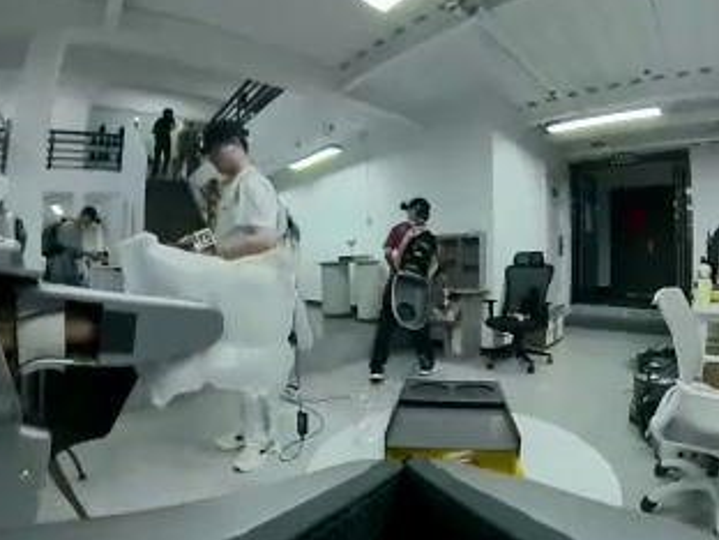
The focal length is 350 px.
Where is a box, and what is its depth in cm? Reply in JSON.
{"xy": [452, 430], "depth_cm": 52.6}
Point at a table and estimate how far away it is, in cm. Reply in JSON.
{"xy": [579, 467], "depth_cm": 51.4}
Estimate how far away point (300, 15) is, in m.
2.094
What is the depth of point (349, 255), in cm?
464.8
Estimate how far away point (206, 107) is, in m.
5.419
